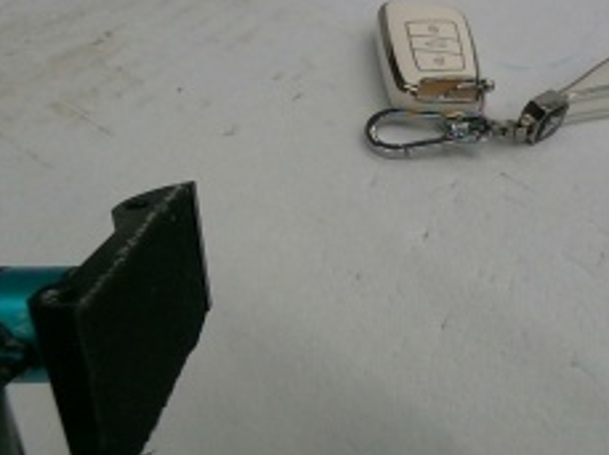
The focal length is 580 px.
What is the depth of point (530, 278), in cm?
17.9
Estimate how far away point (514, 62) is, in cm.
25.6
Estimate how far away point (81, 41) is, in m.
0.232
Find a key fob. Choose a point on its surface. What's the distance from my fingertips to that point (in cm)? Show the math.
Where the fingertips would meet: pixel (420, 280), depth: about 11.2 cm
Key fob: pixel (426, 54), depth: about 22.3 cm
Forward = object depth - fingertip depth = 22.3 - 11.2 = 11.1 cm
Right of the fingertips: about 1.1 cm
Down from the fingertips: about -8.0 cm
Straight-line distance = sqrt(forward^2 + right^2 + down^2) = sqrt(11.1^2 + 1.1^2 + (-8.0)^2) = 13.7 cm
